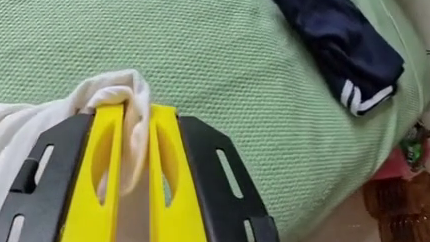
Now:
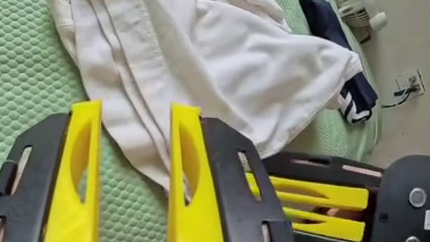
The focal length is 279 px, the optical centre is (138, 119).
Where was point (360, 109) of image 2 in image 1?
[372, 92]
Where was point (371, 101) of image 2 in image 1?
[393, 71]
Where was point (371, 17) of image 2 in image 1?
out of view
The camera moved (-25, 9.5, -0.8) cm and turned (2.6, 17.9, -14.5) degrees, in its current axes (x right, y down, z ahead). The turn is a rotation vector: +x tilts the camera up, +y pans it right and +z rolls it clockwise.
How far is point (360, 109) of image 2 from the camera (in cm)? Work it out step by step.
In image 1: (372, 92)
Lens distortion: too large to triangulate
Depth ~ 57.9 cm
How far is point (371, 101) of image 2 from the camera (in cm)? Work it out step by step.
In image 1: (393, 71)
Lens distortion: too large to triangulate
Depth ~ 61.1 cm
